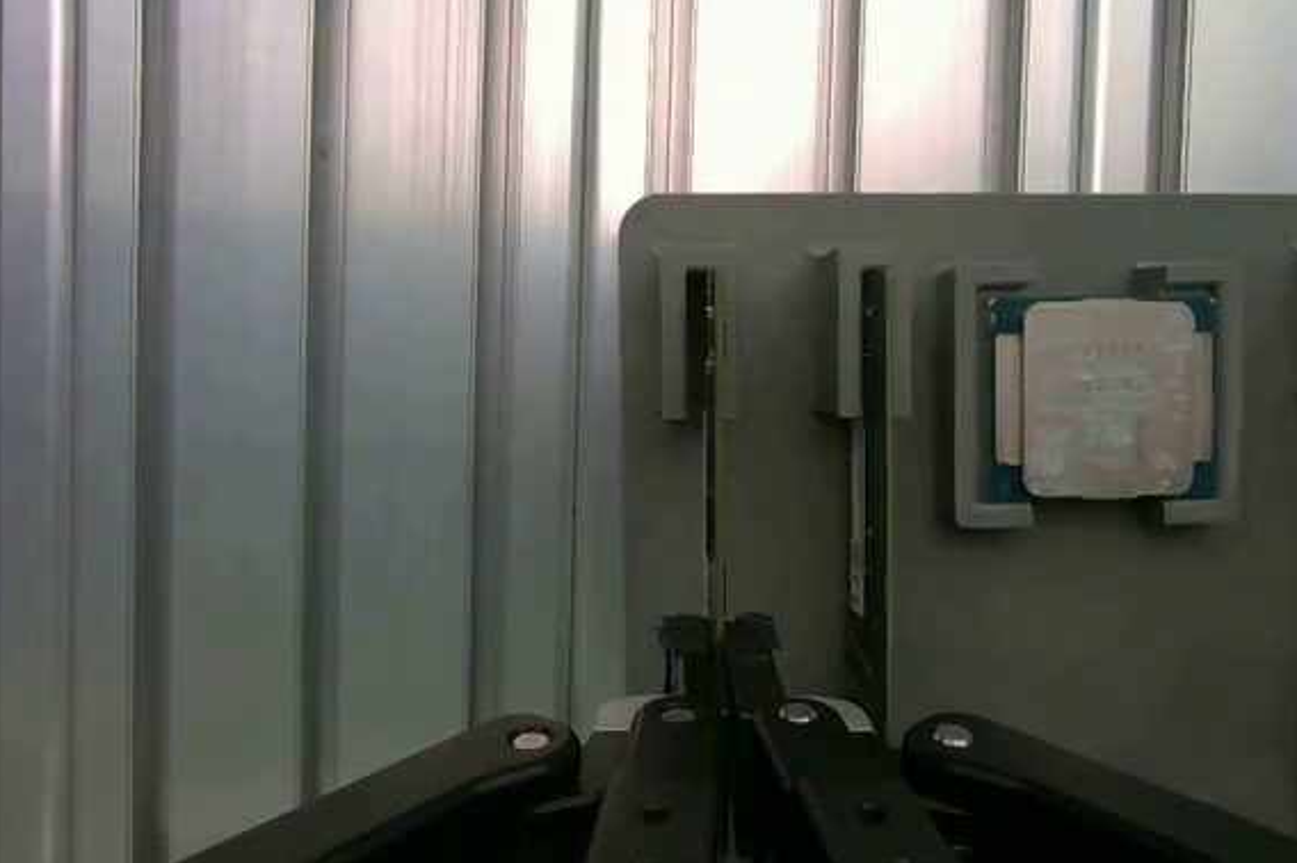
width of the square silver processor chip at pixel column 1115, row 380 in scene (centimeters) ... 4.2
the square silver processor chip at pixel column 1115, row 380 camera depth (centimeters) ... 19.5
